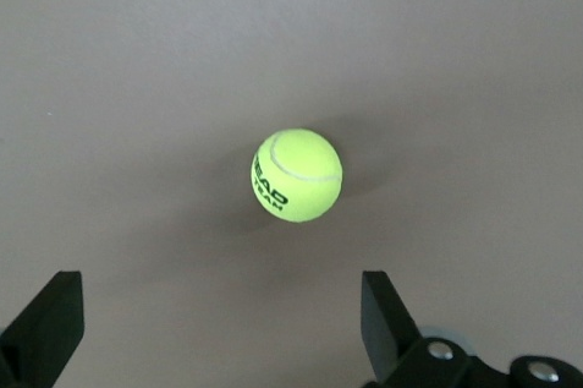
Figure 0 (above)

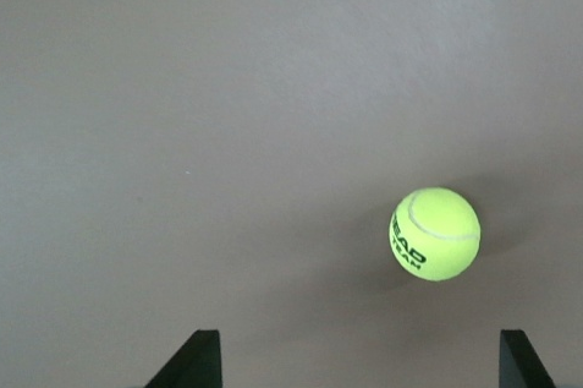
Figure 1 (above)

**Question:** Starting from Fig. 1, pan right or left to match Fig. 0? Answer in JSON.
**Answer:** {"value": "right"}

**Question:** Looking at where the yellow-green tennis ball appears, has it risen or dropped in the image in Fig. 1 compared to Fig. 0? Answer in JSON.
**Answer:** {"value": "dropped"}

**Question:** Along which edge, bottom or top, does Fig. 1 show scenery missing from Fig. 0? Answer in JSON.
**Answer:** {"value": "top"}

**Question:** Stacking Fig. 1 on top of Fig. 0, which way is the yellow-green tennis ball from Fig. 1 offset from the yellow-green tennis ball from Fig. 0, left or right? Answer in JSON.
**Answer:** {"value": "right"}

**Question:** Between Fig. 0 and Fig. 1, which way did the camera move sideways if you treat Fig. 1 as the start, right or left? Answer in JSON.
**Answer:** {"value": "right"}

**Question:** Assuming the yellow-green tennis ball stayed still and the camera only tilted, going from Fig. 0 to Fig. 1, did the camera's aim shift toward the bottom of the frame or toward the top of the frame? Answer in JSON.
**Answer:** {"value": "toward the top of the frame"}

